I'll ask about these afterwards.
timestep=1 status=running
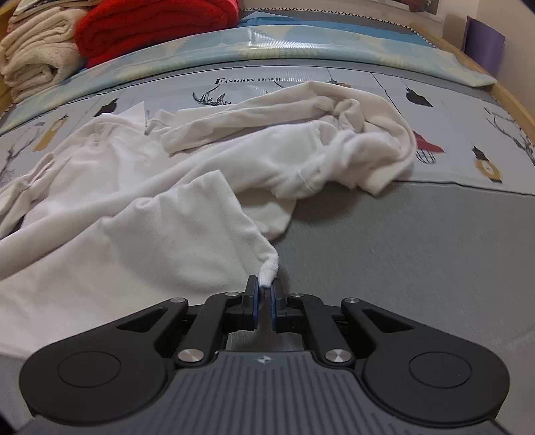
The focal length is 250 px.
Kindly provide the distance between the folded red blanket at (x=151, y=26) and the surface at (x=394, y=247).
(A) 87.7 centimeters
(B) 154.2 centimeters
(A)
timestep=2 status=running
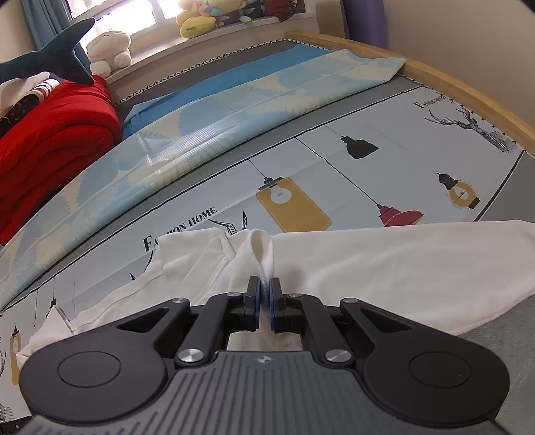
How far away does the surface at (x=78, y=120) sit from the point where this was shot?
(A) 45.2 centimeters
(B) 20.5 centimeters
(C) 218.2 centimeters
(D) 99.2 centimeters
(A)
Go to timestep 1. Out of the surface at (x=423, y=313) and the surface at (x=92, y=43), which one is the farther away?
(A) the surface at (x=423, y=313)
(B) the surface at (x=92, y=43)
(B)
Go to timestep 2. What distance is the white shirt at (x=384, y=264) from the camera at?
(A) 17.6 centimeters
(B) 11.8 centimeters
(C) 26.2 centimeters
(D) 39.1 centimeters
(C)
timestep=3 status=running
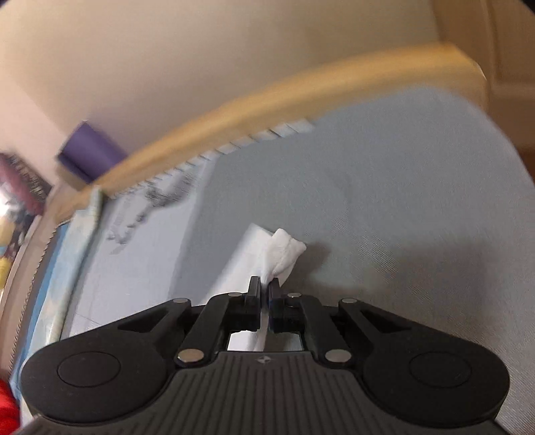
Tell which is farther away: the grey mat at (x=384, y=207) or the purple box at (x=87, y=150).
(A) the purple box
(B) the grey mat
(A)
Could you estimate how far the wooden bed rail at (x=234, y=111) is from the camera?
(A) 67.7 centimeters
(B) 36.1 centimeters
(B)
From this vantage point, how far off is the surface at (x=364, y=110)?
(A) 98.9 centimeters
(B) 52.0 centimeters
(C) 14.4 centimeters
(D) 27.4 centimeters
(D)
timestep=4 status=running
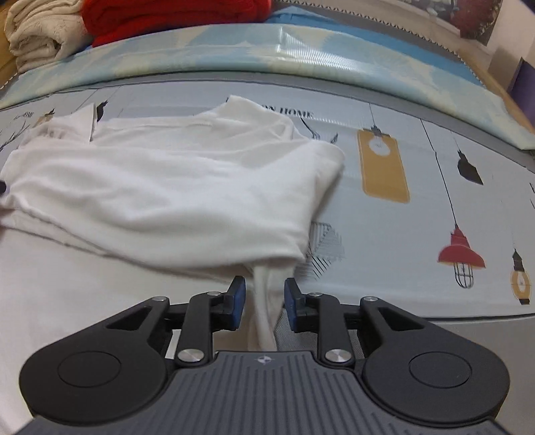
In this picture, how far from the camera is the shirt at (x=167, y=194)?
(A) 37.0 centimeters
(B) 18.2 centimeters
(B)
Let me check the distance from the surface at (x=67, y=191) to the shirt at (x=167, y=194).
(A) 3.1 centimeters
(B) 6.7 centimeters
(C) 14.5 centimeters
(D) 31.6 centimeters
(C)
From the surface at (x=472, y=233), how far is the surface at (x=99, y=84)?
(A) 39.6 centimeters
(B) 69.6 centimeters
(B)
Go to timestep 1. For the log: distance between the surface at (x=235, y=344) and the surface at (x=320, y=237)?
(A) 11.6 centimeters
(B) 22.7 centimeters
(A)
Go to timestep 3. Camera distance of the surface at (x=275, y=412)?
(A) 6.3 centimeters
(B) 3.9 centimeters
(B)
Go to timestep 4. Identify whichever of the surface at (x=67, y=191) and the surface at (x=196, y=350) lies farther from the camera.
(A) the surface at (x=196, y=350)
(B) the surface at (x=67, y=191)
(B)
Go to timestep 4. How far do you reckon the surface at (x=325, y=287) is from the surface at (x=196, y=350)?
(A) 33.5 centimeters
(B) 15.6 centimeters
(B)
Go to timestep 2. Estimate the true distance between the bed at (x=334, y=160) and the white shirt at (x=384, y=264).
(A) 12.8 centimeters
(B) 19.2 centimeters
(B)
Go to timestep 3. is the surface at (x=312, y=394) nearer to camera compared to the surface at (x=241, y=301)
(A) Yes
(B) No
(A)
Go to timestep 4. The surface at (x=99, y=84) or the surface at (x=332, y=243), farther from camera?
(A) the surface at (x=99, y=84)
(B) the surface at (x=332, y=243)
(A)
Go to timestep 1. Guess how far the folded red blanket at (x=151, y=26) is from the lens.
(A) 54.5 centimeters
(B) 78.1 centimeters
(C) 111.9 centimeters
(A)
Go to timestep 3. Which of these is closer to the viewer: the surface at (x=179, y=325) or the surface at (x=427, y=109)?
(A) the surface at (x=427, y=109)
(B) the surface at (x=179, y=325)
(B)
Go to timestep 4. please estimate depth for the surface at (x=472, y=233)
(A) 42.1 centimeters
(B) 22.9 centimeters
(B)
